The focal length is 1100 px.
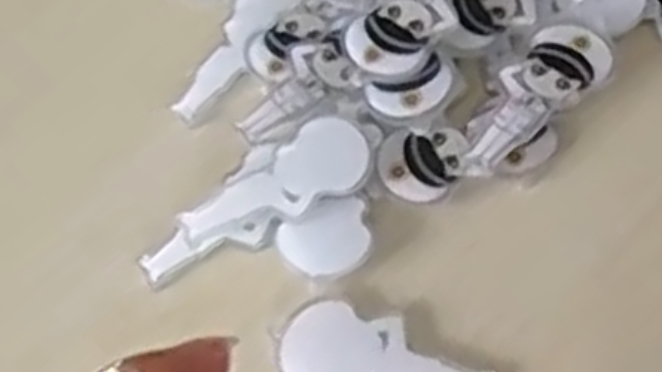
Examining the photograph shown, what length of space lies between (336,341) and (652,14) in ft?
0.452

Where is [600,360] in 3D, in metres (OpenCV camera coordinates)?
(0.069, 0.045, 0.279)

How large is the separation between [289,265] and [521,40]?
98mm

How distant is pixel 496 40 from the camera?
1.078ft

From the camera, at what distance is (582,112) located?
1.035 ft

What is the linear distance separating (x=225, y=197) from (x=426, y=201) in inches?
2.24

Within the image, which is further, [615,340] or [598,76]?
[598,76]

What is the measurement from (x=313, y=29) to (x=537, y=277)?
10.9 centimetres

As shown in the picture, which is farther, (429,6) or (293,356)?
(429,6)

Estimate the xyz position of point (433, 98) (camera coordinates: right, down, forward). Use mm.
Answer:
(30, -25, 318)

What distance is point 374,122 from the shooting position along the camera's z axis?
0.320 metres

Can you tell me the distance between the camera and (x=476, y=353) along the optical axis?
28.7 cm

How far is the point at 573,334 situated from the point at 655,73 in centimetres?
8.6

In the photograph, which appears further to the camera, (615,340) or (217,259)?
(217,259)

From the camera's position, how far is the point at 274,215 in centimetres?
31.2

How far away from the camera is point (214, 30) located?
0.358 m

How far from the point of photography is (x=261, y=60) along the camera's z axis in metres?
0.342

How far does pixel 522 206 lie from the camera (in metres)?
0.304

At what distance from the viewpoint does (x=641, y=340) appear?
0.918 ft

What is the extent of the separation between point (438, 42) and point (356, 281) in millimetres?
76

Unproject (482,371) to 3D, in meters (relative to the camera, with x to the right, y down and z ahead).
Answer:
(0.039, 0.048, 0.283)
